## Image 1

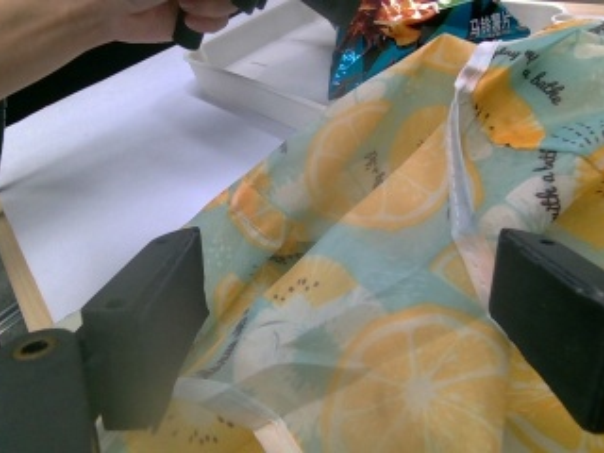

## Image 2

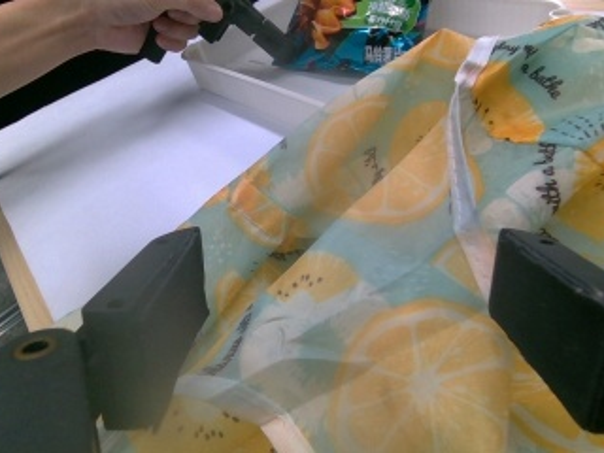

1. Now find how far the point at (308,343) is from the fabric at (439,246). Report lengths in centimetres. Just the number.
4.7
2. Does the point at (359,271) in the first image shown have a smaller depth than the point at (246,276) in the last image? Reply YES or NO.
YES
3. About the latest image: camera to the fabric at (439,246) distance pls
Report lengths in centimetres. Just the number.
11.9
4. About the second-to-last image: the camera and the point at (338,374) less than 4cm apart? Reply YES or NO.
NO
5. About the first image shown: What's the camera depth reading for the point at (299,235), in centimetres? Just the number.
17.8
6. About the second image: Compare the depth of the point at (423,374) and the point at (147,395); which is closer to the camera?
point at (147,395)
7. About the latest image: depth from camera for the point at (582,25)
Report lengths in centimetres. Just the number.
14.5
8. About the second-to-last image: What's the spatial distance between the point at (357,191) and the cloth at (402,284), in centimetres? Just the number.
7.1
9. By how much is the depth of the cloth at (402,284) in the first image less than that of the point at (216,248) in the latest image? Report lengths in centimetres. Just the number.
5.9
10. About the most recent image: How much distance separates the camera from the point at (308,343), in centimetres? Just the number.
11.2
